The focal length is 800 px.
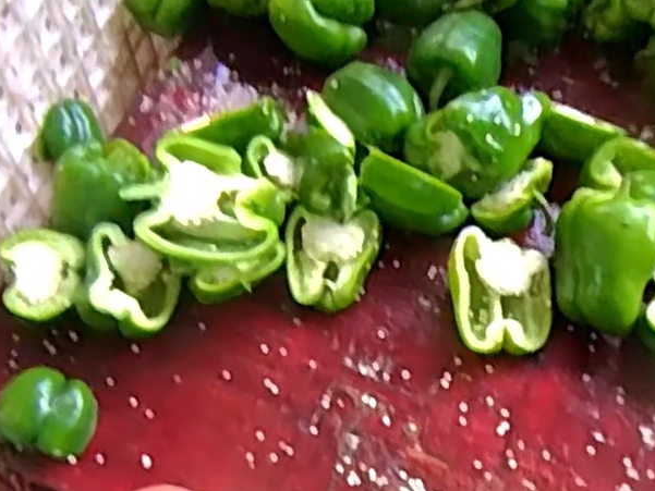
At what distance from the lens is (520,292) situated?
59.2 cm

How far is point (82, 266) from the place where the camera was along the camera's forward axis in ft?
1.993

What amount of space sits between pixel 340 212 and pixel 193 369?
160mm

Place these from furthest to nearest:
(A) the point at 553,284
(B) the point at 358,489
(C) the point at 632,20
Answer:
(C) the point at 632,20 → (A) the point at 553,284 → (B) the point at 358,489

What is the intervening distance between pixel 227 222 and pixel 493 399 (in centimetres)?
22.9

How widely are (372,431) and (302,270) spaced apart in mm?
134

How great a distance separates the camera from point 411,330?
1.971ft

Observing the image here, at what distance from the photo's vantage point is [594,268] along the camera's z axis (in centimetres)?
56.6

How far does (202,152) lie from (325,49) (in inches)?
7.48

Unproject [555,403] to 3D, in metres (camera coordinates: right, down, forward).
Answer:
(0.161, 0.112, 0.568)

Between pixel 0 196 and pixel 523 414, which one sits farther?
pixel 0 196

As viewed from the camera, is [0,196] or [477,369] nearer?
[477,369]

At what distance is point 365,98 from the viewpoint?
2.121 feet

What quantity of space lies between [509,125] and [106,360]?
354 mm

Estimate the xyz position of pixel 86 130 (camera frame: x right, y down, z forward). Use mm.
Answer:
(-213, -102, 705)

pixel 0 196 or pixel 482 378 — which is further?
pixel 0 196

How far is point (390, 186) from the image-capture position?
0.602 m

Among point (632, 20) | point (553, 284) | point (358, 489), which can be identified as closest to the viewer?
point (358, 489)

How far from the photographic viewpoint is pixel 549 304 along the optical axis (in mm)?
594

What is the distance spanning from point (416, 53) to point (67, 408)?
396 millimetres

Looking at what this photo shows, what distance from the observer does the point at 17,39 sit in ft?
2.097

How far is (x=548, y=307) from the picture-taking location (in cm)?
59.3

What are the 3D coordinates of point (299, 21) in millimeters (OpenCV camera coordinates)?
(-25, -195, 697)
